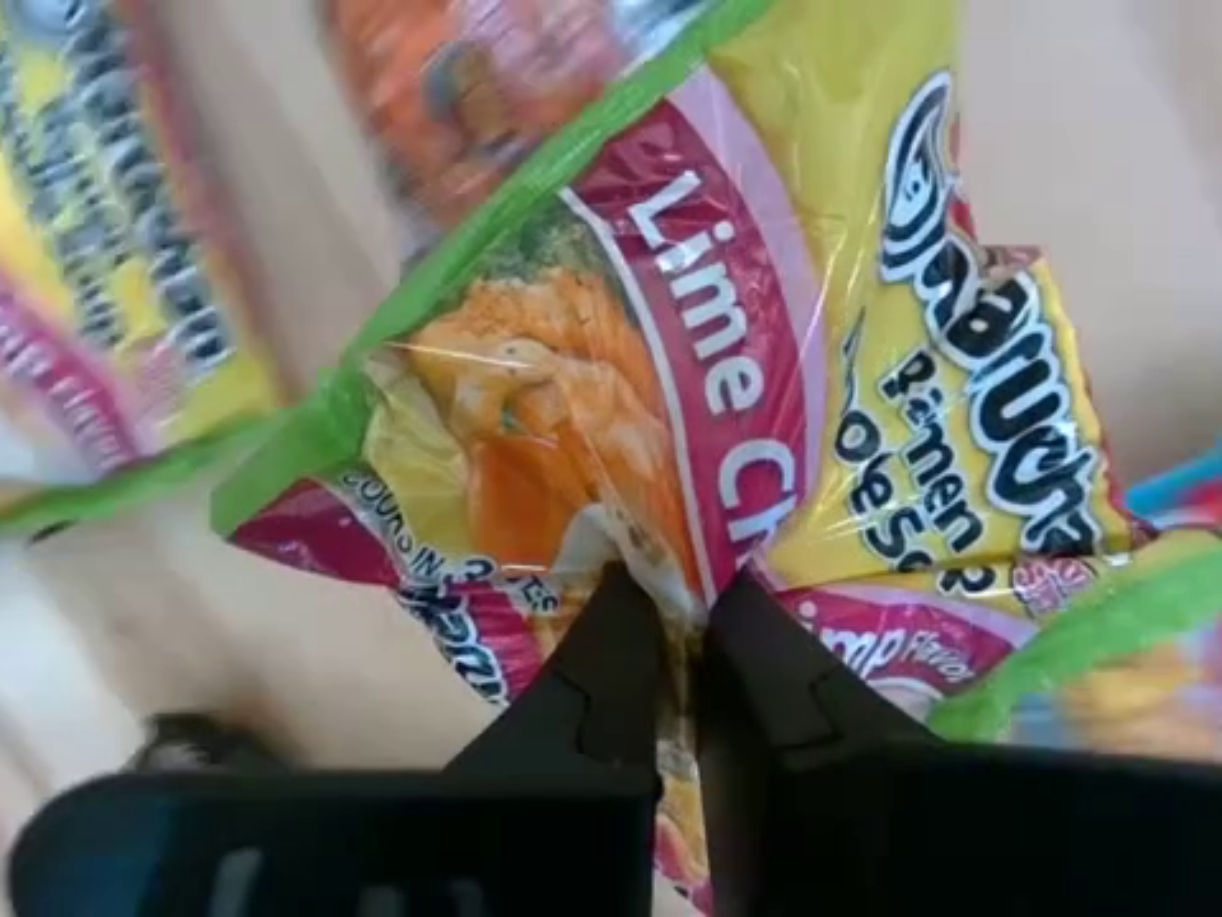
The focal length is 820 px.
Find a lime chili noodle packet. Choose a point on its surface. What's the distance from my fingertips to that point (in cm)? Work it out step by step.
Where the fingertips would meet: at (655, 605), depth ≈ 10.9 cm
Lime chili noodle packet: at (711, 368), depth ≈ 8.9 cm
Ahead = object depth - fingertip depth = 8.9 - 10.9 = -2.0 cm
Right of the fingertips ≈ 0.4 cm
Down from the fingertips ≈ -2.9 cm
Distance = sqrt(ahead^2 + right^2 + down^2) = sqrt((-2.0)^2 + 0.4^2 + (-2.9)^2) = 3.5 cm
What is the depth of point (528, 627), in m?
0.106
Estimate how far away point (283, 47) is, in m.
0.204
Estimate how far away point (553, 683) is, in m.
0.071
